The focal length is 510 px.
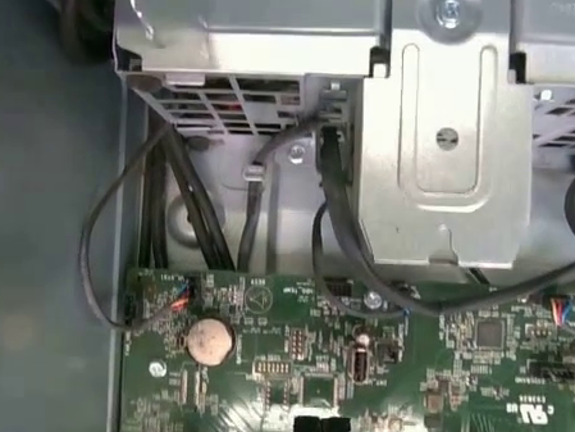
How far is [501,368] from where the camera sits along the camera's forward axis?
0.219 meters

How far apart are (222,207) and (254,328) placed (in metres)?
0.060

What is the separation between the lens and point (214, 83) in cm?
16.2

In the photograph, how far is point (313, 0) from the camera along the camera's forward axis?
5.87 inches

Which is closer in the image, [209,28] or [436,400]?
[209,28]

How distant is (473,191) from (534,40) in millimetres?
47

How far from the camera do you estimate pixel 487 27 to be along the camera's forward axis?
14.6 centimetres

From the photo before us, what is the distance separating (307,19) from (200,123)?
0.081 meters

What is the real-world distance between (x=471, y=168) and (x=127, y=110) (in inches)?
5.92

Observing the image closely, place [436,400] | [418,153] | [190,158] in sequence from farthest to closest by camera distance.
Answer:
[190,158] → [436,400] → [418,153]

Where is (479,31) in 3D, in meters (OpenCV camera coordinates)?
(0.055, -0.052, 0.146)

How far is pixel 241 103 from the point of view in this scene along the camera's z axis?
183mm

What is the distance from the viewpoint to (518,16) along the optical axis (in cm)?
14.7

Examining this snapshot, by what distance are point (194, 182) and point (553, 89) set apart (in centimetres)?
15.0

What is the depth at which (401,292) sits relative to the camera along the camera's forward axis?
0.184 meters

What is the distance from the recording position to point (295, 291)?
0.224 metres

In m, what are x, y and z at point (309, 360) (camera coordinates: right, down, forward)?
(0.010, 0.064, 0.222)

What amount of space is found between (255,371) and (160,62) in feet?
0.448

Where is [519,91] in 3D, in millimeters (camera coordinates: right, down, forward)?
(66, -35, 145)

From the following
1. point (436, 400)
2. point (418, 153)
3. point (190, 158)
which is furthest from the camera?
point (190, 158)

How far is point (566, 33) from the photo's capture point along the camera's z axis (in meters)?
0.146

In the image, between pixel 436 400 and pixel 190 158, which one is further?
pixel 190 158

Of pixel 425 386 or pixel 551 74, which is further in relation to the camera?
pixel 425 386
